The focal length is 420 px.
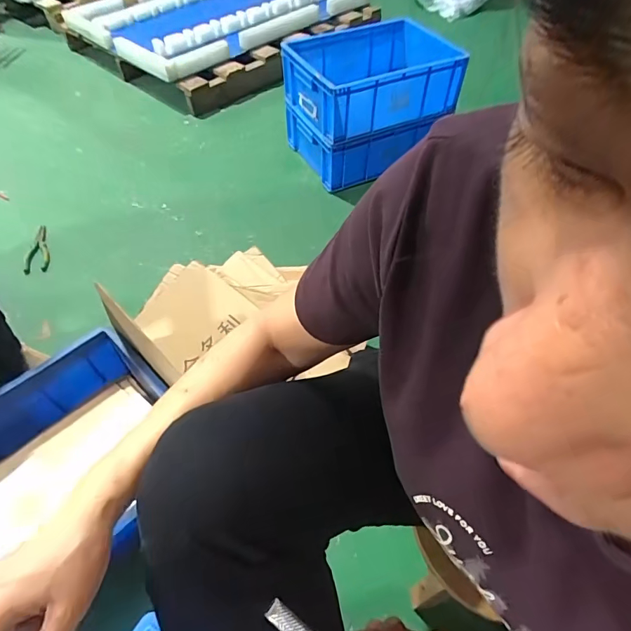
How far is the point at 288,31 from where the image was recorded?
204.3 cm

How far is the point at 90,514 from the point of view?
31.5cm

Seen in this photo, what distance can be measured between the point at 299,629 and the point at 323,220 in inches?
54.14

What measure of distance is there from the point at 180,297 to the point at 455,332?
36.00 inches

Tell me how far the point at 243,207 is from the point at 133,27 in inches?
52.45

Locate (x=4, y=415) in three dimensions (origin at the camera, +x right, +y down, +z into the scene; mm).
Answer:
(-593, 190, 807)

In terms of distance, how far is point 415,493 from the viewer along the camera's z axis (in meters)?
0.30

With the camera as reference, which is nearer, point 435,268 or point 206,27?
point 435,268

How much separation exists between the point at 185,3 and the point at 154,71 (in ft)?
2.53

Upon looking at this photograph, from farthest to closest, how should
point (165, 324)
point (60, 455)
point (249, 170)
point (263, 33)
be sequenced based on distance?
1. point (263, 33)
2. point (249, 170)
3. point (165, 324)
4. point (60, 455)

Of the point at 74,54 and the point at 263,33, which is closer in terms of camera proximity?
the point at 263,33

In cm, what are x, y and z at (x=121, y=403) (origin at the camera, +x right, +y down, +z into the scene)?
(-40.5, 18.5, 88.4)

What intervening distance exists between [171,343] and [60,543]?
718 millimetres

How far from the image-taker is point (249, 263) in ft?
3.62

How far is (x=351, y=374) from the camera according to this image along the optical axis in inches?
18.24

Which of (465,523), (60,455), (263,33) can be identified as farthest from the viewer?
(263,33)

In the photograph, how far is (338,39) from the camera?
4.666ft

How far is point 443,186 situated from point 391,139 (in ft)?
4.27

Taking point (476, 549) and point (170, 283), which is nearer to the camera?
point (476, 549)

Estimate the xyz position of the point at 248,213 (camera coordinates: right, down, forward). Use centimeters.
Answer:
(-23.1, -35.3, 147.3)

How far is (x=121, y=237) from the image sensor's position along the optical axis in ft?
4.30

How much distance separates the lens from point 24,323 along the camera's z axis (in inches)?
43.58

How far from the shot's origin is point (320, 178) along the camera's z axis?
1518 mm
